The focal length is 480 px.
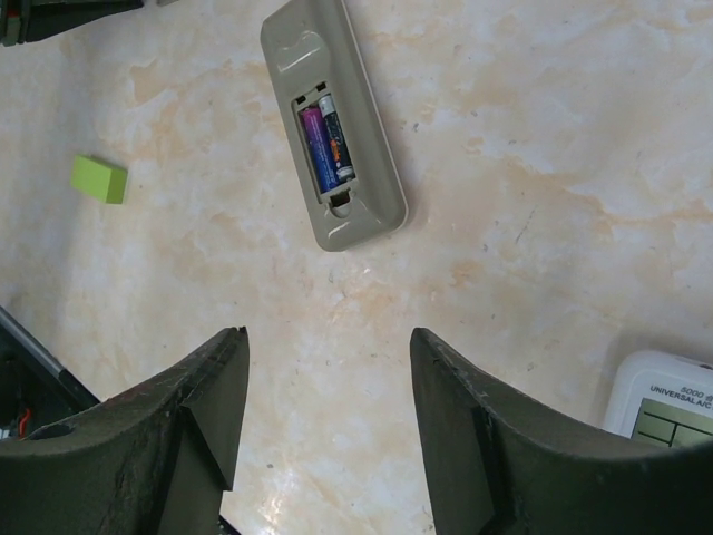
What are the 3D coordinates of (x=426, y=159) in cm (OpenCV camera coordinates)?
(3.3, -5.1, 23.1)

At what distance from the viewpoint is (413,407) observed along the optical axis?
238 mm

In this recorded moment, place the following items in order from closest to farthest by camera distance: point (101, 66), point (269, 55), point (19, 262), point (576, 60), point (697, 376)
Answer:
point (697, 376)
point (576, 60)
point (269, 55)
point (101, 66)
point (19, 262)

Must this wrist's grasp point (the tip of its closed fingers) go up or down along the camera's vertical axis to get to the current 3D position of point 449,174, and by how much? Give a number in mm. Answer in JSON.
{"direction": "up", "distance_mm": 65}

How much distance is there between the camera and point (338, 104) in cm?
23.1

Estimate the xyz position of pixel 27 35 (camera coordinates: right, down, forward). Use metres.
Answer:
(-0.204, -0.144, 0.289)

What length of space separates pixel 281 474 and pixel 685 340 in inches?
8.48

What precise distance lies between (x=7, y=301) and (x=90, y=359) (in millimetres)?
144

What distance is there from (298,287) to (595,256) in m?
0.150

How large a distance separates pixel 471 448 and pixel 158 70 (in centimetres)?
33.3

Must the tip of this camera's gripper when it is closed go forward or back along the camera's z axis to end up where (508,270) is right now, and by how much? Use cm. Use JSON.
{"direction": "forward", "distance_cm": 6.5}

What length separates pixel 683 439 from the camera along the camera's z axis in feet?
0.548

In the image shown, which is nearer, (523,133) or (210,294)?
(523,133)

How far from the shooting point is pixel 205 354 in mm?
113

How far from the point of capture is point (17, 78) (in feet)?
1.379

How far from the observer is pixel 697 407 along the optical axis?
0.537 feet

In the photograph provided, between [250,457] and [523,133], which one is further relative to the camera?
[250,457]

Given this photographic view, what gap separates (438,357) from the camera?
0.375 ft

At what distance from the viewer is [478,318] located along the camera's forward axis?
221mm

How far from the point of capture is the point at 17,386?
0.402 m

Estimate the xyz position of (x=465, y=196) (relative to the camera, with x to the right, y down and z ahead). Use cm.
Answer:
(5.0, -3.2, 22.3)

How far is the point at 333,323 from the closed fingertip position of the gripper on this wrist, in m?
0.112

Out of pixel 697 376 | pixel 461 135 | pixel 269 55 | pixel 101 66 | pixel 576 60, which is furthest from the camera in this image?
pixel 101 66

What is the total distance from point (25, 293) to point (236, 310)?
0.263m

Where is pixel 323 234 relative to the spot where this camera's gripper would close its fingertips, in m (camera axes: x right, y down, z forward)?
(-0.007, -0.038, 0.089)

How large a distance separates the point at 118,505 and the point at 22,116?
1.565ft

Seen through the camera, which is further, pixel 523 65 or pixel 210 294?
pixel 210 294
